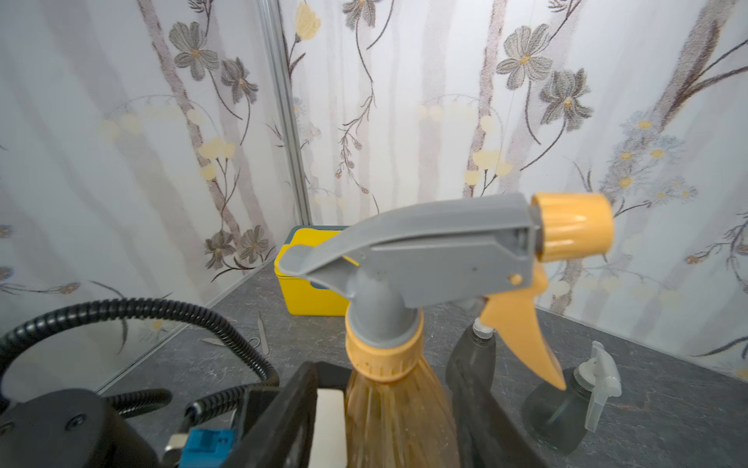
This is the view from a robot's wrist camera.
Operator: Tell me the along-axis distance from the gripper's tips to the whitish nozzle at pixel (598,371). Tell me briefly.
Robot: Close to 16.4 cm.
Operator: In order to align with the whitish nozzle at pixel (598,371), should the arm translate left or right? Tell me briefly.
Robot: Right, I think.
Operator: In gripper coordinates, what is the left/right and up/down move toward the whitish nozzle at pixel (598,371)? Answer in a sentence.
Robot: The gripper should go 27.7 cm right and 21.6 cm down.
